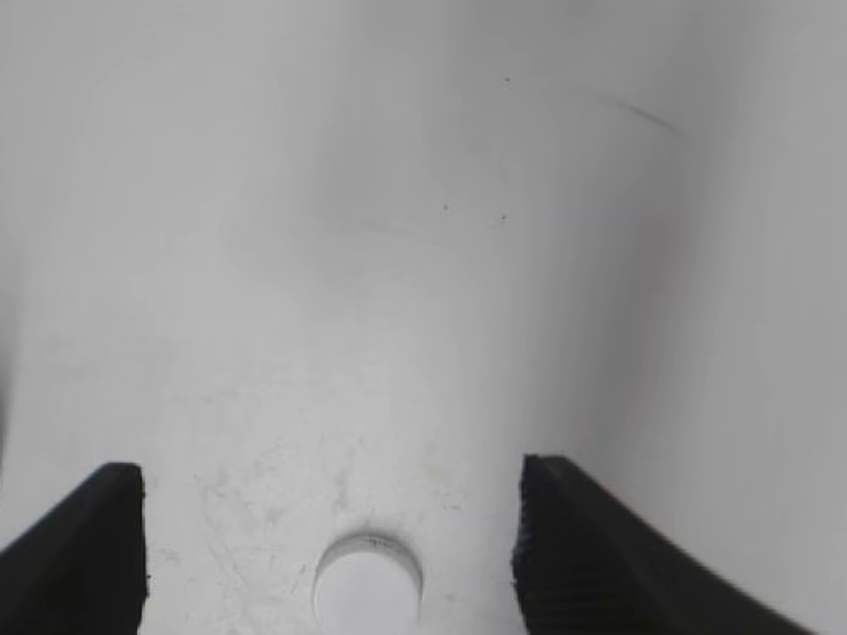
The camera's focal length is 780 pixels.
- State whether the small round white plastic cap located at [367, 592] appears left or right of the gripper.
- My answer: right.
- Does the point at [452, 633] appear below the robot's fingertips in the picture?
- Yes.
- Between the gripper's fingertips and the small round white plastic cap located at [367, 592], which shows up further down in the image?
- The small round white plastic cap located at [367, 592] is further down in the image.
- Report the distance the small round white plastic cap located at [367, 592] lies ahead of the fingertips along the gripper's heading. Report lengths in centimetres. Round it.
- Around 12 cm to go.
